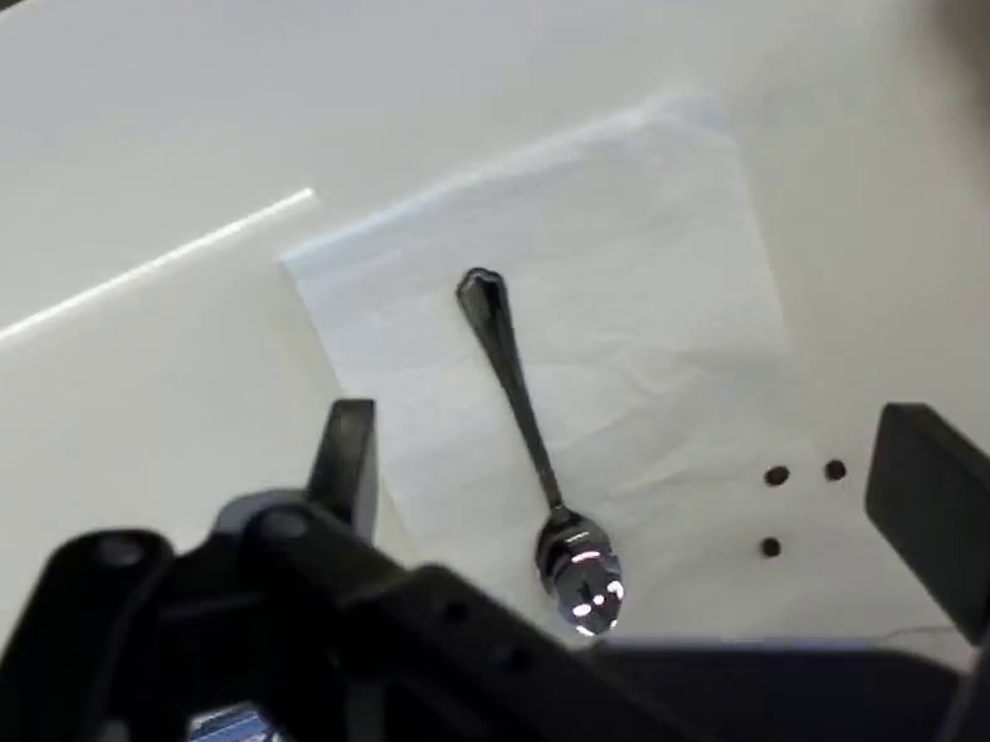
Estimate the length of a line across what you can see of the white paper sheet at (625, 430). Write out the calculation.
Real span ≈ 17.7 cm
Edges: (407, 527), (789, 359)
Span in pixels = √((789 − 407)² + (527 − 359)²) = 417 px
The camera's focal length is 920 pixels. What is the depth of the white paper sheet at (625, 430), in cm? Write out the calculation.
Depth = focal length × real span ÷ span in pixels = 920 × 17.7 ÷ 417 = 39.1 cm
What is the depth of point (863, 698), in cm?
8.8
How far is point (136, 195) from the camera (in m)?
0.35
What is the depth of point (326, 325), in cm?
37.0
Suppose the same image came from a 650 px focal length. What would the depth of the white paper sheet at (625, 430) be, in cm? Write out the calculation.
Depth = focal length × real span ÷ span in pixels = 650 × 17.7 ÷ 417 = 27.6 cm
